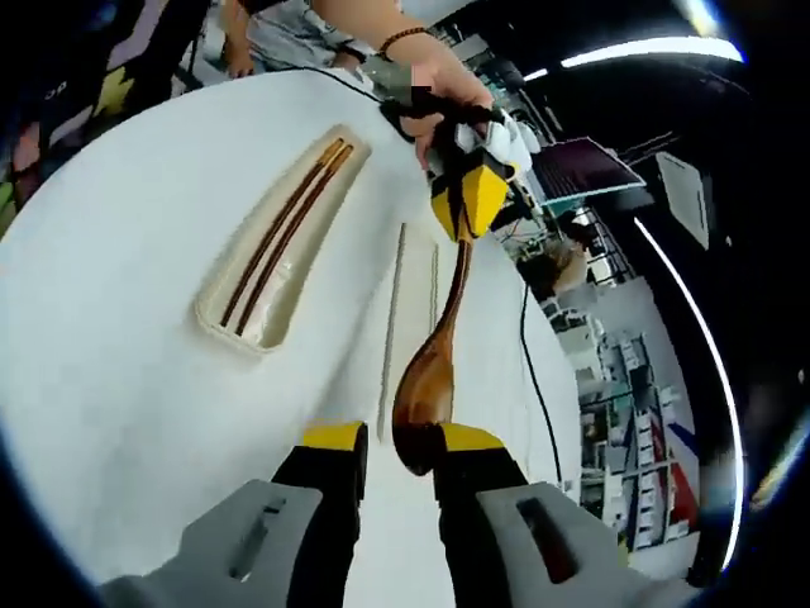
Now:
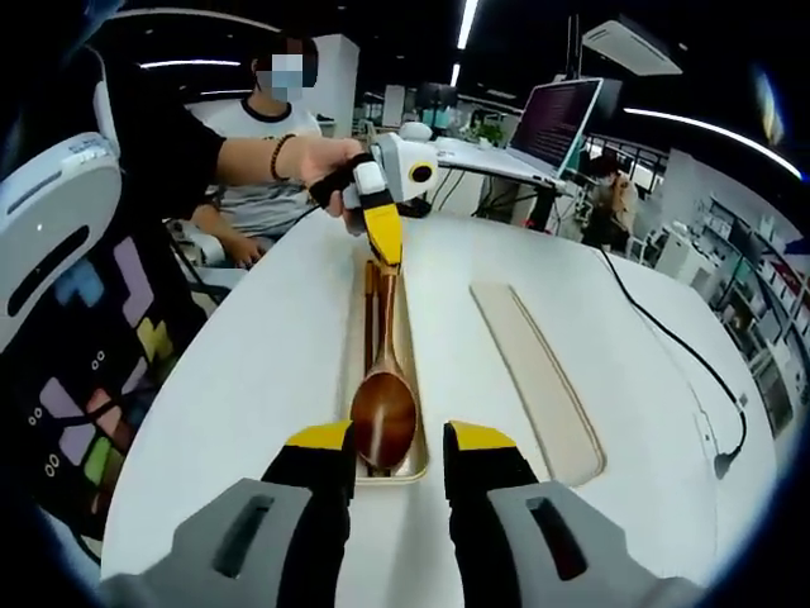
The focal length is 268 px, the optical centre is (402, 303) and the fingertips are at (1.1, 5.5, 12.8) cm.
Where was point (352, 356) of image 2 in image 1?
[263, 211]
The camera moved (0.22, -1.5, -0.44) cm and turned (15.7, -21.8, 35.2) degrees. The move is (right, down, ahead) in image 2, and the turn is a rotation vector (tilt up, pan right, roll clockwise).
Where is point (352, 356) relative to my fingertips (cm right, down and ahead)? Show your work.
In image 1: (263, 211)
Lens distortion: too large to triangulate
Estimated depth: about 20.4 cm
Right of the camera: about -3.9 cm
Down from the camera: about 4.2 cm
Offset = (right, down, depth) - fingertips = (-3.9, 4.2, 20.4) - (1.1, 5.5, 12.8) = (-5.0, -1.3, 7.6) cm
If I closed now, would that point be between the fingertips? no
